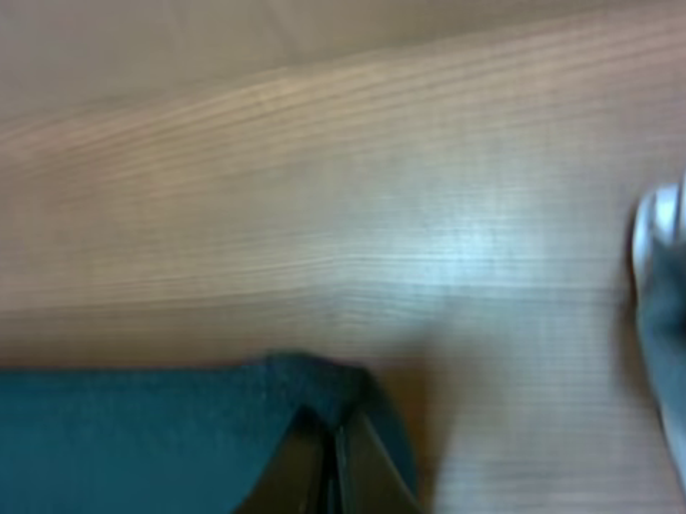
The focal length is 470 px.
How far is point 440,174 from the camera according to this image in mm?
285

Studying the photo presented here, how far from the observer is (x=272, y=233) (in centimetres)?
30.7

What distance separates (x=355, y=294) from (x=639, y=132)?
18.5 centimetres

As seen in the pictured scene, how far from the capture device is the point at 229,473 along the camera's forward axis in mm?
276

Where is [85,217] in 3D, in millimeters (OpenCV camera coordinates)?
(-198, -30, 347)

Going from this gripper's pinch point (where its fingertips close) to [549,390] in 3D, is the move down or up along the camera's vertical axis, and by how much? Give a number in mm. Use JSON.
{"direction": "down", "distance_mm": 38}

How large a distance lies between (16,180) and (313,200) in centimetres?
26.1

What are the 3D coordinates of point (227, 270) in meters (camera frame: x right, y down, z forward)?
(-0.078, 0.009, 0.310)

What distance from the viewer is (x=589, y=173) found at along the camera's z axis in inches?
10.38

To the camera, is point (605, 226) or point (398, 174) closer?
point (605, 226)

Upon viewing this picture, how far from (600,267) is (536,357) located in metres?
0.060

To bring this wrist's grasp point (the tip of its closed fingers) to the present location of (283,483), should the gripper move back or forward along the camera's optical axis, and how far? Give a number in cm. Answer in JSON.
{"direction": "back", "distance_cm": 3.5}

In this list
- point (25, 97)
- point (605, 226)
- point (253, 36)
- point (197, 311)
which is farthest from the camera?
point (25, 97)

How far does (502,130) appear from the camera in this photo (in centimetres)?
28.0

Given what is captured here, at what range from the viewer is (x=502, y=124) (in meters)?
0.280

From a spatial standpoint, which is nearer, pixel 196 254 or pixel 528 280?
pixel 528 280

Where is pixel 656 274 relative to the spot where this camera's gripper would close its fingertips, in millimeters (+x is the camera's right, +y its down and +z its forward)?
(142, -27, 112)

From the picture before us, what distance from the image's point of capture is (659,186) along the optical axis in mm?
254

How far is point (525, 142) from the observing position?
0.903 feet

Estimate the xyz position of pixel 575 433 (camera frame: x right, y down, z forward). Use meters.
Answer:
(0.122, 0.093, 0.246)

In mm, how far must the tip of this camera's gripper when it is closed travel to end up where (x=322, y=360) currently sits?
193

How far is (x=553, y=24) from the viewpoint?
28.2 centimetres

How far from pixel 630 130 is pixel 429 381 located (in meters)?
0.181

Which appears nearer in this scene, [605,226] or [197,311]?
[605,226]

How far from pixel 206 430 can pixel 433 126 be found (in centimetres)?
23.4

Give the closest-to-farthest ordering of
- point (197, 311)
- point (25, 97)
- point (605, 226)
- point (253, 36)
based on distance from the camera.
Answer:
1. point (605, 226)
2. point (253, 36)
3. point (197, 311)
4. point (25, 97)

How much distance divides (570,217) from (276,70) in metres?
0.215
